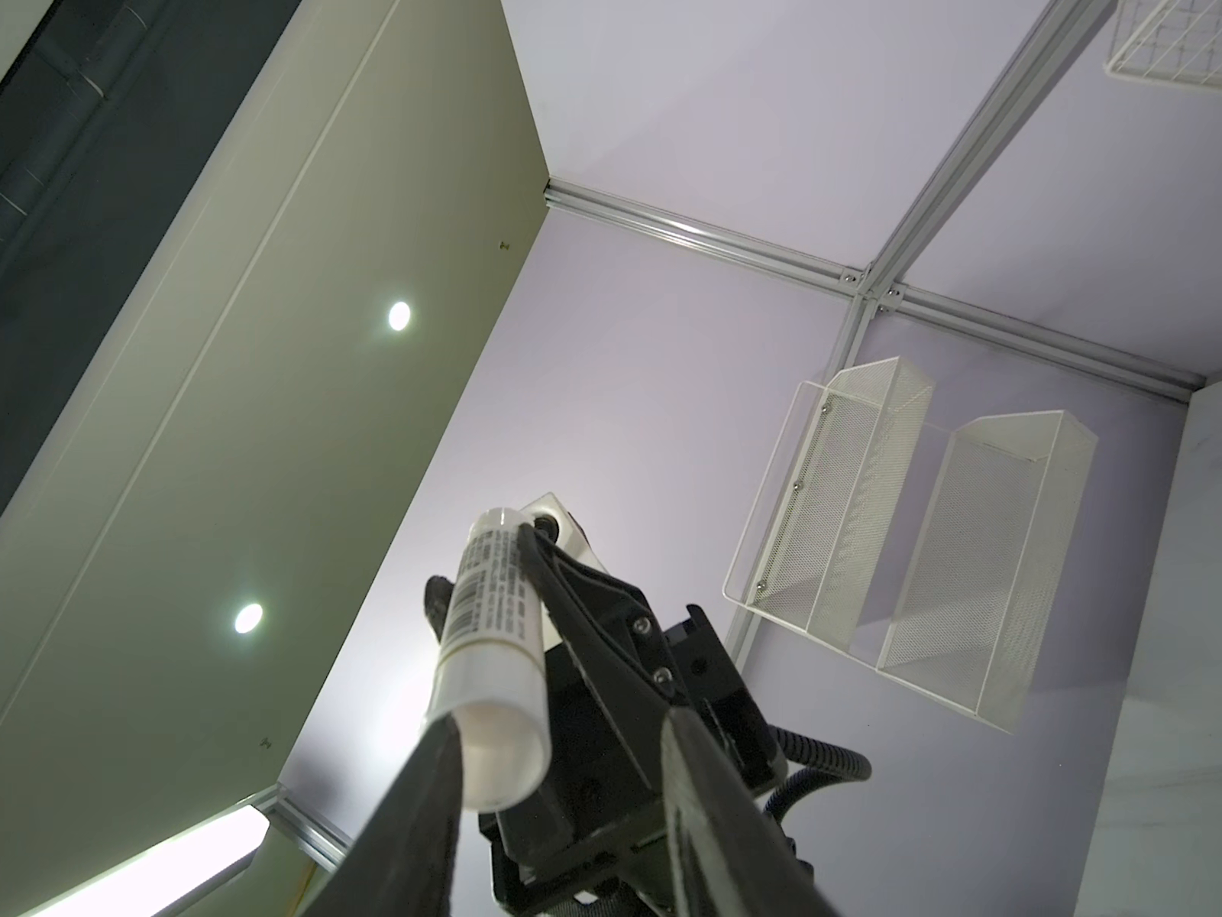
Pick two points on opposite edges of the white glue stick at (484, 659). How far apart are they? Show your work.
True size ≈ 2.2 cm
Edges: (438, 663), (543, 656)
Apparent size = √((543 − 438)² + (663 − 656)²) = 105 px
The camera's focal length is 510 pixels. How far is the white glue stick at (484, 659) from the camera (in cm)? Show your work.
Distance from the camera = focal length × true size ÷ apparent size = 510 × 2.2 ÷ 105 = 10.7 cm
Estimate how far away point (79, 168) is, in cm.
136.5
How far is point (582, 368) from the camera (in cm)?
85.5
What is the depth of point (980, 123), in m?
0.504
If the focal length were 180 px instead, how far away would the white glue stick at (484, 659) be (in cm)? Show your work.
Distance from the camera = focal length × true size ÷ apparent size = 180 × 2.2 ÷ 105 = 3.8 cm
